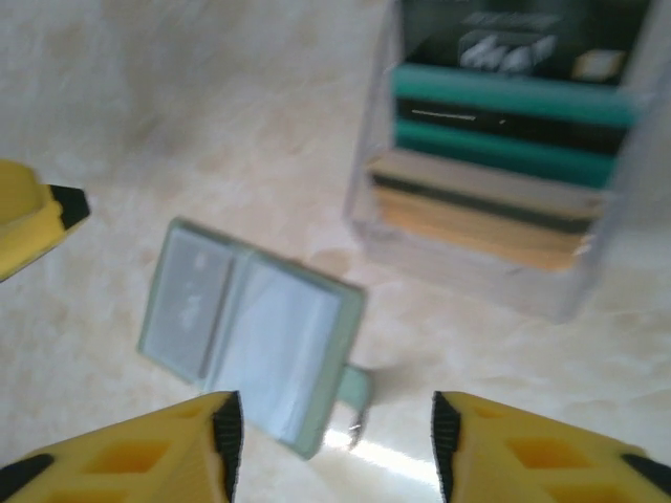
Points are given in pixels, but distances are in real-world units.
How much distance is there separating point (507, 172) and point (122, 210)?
287 mm

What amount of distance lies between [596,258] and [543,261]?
0.089 ft

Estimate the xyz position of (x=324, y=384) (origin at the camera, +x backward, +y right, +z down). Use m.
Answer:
(-0.236, -0.006, 0.073)

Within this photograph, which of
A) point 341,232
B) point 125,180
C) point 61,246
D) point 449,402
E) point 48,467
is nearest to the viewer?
point 48,467

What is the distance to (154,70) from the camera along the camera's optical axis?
313 mm

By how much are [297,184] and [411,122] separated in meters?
0.098

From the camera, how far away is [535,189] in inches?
5.79

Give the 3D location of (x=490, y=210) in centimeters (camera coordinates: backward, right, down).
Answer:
(-16.3, 6.1, -1.8)

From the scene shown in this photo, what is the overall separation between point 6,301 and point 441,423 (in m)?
0.455

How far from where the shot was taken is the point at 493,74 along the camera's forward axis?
0.519ft

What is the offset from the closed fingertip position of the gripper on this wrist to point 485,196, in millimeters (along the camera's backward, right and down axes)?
(-64, 57, -58)

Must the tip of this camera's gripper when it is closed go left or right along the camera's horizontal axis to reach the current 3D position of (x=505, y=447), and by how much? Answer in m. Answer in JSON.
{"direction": "right", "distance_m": 0.027}

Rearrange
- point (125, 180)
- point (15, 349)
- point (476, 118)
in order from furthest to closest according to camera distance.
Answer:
point (15, 349), point (125, 180), point (476, 118)

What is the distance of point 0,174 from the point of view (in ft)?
0.411

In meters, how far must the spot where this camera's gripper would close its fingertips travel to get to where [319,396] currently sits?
0.151

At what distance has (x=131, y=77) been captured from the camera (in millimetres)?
325

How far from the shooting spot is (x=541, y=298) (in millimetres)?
195

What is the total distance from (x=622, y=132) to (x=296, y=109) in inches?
6.98

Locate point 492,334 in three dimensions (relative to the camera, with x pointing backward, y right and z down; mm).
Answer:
(-204, 77, 39)

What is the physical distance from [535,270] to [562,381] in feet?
0.173

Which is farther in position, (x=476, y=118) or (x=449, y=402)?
(x=476, y=118)

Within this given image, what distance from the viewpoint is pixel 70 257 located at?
351 mm

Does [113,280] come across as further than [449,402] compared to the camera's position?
Yes

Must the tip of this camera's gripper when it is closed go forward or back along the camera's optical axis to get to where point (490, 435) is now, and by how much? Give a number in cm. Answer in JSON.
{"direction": "back", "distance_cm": 2.4}

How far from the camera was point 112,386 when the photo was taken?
322 mm

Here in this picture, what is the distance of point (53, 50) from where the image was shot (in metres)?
0.372

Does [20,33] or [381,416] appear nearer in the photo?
[381,416]
